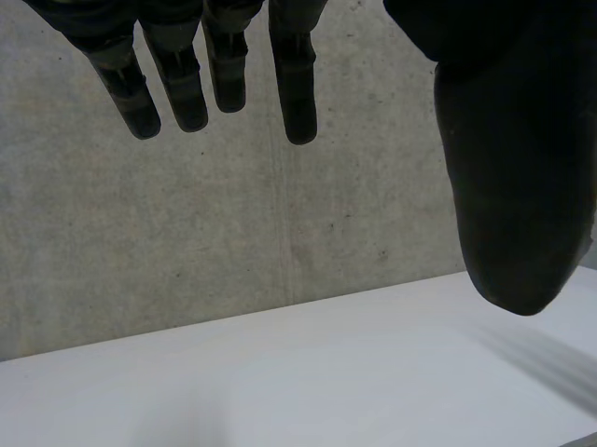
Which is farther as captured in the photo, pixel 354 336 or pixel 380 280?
pixel 380 280

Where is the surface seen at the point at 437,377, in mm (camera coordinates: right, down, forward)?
(176, 194, 465)

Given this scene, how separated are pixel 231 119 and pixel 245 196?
0.141 metres

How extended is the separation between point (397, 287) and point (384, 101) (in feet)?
1.286

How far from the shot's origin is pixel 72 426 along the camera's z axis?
443mm

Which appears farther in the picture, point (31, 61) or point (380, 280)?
point (380, 280)

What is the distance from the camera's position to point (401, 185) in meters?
0.775

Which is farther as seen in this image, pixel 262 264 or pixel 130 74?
pixel 262 264

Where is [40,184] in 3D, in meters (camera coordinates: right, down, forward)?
(-0.425, -0.069, 0.595)

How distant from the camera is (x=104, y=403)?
0.481 meters

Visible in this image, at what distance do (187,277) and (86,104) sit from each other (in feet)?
1.116

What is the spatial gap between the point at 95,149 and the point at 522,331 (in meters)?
0.746

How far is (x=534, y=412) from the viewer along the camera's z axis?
1.280ft

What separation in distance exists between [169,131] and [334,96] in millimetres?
314

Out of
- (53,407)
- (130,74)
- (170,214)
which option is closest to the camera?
(130,74)

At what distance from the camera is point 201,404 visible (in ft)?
1.511

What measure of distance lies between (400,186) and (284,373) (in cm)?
45.9

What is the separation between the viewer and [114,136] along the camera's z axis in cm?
61.3

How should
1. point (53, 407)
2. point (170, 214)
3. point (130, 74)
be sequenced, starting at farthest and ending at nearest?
point (170, 214)
point (53, 407)
point (130, 74)

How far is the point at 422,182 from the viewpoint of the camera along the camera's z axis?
0.787m

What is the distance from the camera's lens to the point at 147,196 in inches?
25.29

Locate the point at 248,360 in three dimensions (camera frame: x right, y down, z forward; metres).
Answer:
(-0.076, 0.203, 0.550)

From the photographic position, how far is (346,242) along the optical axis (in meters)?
0.762
